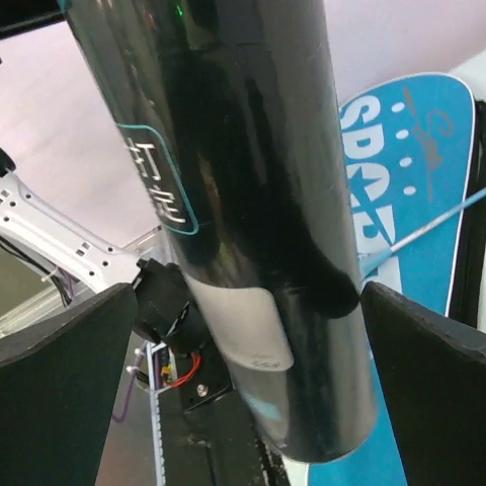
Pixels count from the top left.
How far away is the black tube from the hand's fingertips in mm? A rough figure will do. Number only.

78

